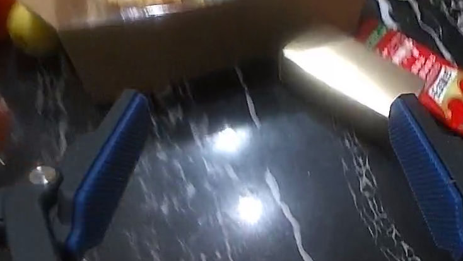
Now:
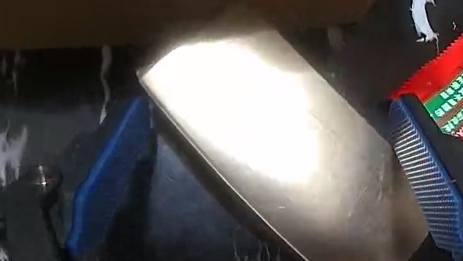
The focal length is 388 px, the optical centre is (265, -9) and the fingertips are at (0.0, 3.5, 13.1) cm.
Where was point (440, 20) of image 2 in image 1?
[399, 18]
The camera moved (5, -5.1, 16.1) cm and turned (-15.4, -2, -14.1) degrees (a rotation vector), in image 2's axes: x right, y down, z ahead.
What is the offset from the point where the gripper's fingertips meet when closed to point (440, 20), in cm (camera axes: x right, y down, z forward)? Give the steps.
Same point in image 1: (399, 18)
Lens distortion: large, but it mostly cancels out here
With the camera's turn undone = (399, 18) rotated by (15.4, 2, 14.1) degrees = (417, -52)
Disparity in y = -52 - 20 = -72 px
Pixels from centre = -52 - (-9) = -43 px
Depth = (focal length * move down - pixels from centre * move ahead) / disparity = (388 * (-5.1) - (-43) * 16.1) / (-72) = (-1978.8 - (-692.3)) / (-72) = -1286.5 / (-72) = 17.9 cm
Right of the camera: about 8.7 cm
Down from the camera: about 1.4 cm
Offset = (right, down, depth) - fingertips = (8.7, 1.4, 17.9) - (0.0, 3.5, 13.1) = (8.7, -2.1, 4.8) cm
Would the fingertips close on that exact spot? no
